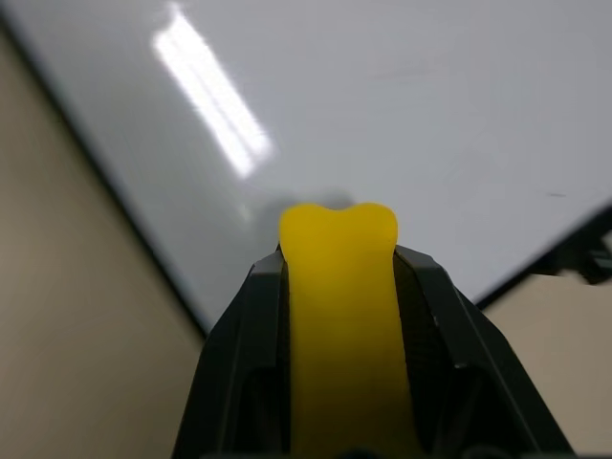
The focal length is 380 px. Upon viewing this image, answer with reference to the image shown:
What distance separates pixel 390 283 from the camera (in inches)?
3.41

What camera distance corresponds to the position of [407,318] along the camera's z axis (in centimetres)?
7.8

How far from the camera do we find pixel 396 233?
0.312 feet

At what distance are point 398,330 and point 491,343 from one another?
21 millimetres

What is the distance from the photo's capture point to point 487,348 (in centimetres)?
6.2

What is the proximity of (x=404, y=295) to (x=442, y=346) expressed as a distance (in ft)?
0.062

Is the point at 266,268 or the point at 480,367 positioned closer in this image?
the point at 480,367

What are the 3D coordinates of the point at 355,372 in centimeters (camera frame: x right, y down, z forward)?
(1.1, 2.9, 7.6)

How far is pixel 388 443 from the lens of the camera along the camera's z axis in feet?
0.234

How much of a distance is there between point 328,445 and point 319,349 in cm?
1.7

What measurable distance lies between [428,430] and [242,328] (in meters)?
0.039

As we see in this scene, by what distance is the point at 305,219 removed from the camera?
3.63 inches

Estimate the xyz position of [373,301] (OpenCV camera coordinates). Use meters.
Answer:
(0.016, 0.016, 0.083)

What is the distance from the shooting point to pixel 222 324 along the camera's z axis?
68 mm

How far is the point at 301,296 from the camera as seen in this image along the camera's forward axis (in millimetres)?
82

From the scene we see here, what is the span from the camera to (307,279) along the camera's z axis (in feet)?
0.277

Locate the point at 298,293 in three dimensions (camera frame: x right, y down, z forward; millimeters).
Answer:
(0, 14, 83)

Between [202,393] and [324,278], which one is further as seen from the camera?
[324,278]

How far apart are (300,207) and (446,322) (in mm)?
44
